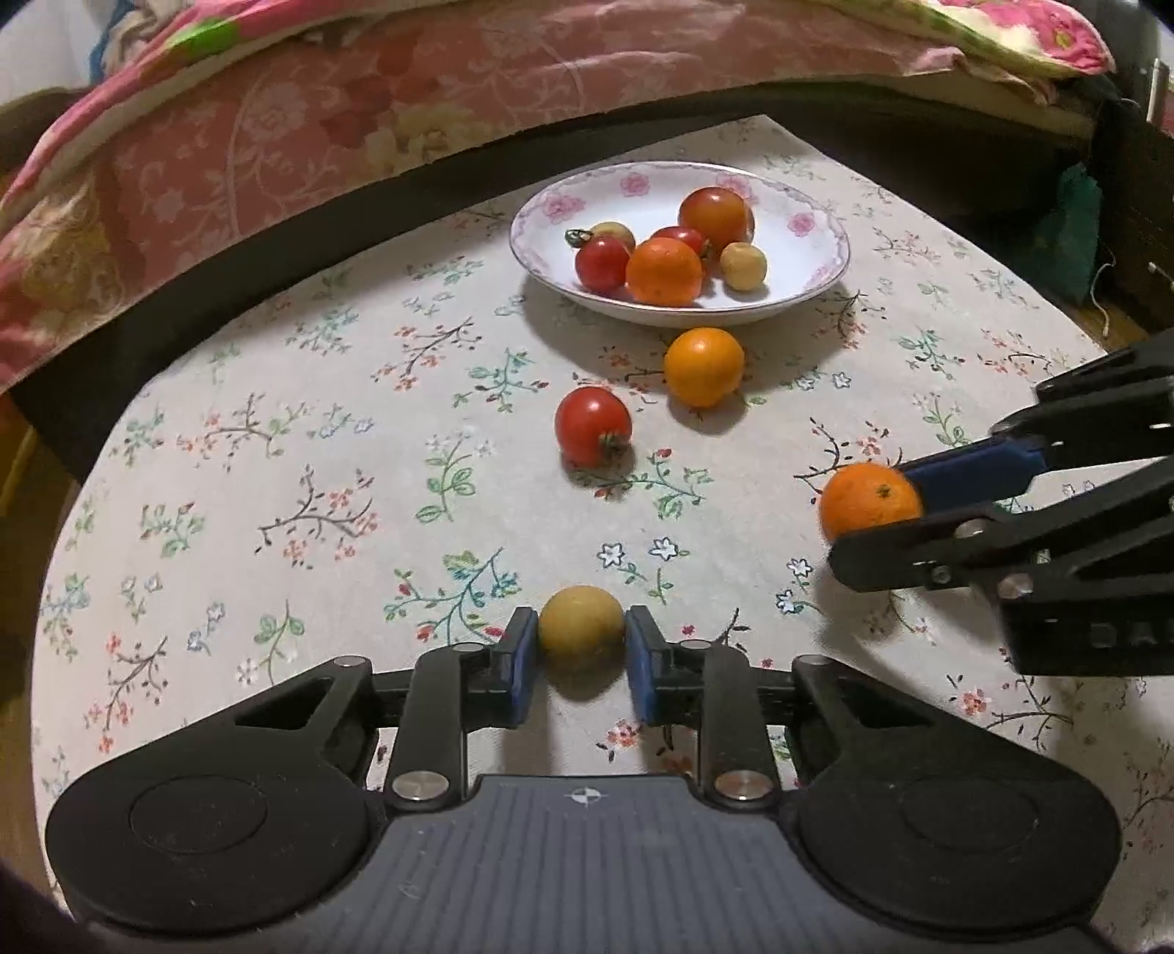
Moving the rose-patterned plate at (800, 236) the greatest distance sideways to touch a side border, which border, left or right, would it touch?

left

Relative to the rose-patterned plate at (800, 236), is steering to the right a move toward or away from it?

toward

